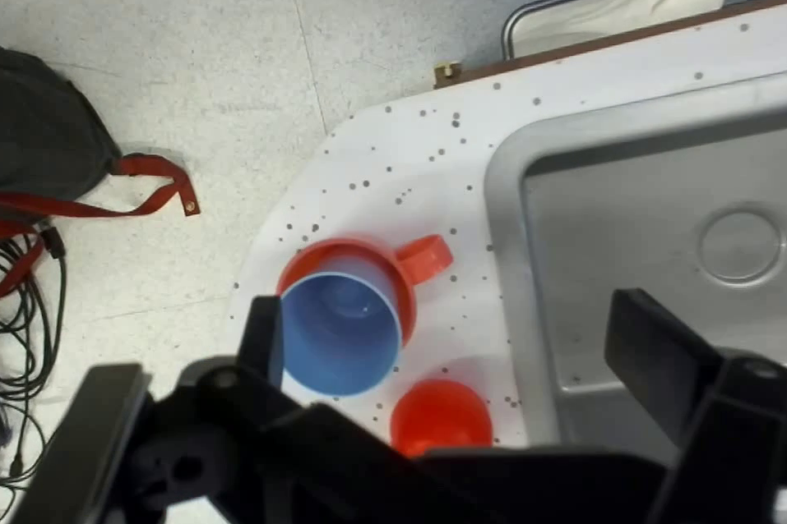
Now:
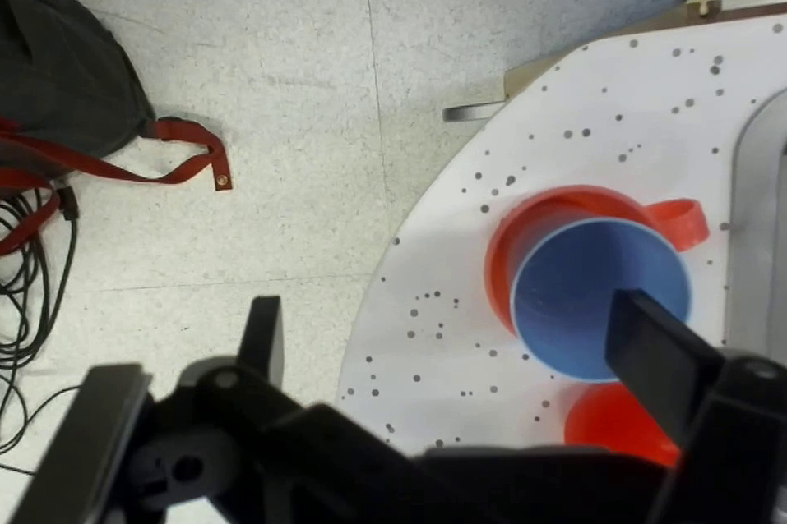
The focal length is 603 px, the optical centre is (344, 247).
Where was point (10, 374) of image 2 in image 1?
[23, 404]
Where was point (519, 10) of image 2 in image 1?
[441, 16]
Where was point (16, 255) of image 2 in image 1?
[15, 295]
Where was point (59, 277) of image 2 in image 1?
[56, 311]
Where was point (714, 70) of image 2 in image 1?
[454, 124]
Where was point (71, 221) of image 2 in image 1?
[58, 259]
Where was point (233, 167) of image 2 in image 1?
[199, 192]
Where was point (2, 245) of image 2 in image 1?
[0, 288]
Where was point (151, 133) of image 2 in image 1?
[119, 170]
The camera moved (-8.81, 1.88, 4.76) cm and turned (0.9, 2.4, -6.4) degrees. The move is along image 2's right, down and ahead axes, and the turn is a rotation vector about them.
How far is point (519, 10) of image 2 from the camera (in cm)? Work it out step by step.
Same point in image 1: (441, 16)
Lens distortion: small
Corrected for the turn = (441, 16) rotated by (-0.9, -2.4, 6.4) degrees = (439, 39)
Parallax in x = 439 - 519 = -80 px
Pixels from centre = 439 - 344 = 95 px
Depth = (focal length · move right - pixels from centre · move ahead) / parallax = (603 · (-8.81) - 95 · 4.76) / (-80) = (-5312.43 - 452.2) / (-80) = -5764.63 / (-80) = 72.1 cm
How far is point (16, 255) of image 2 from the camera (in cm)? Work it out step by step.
Same point in image 1: (15, 295)
Lens distortion: small
Corrected for the turn = (15, 295) rotated by (-0.9, -2.4, 6.4) degrees = (-23, 266)
Parallax in x = -23 - 16 = -39 px
Pixels from centre = -23 - 344 = -367 px
Depth = (focal length · move right - pixels from centre · move ahead) / parallax = (603 · (-8.81) - (-367) · 4.76) / (-39) = (-5312.43 - (-1746.92)) / (-39) = -3565.51 / (-39) = 91.4 cm
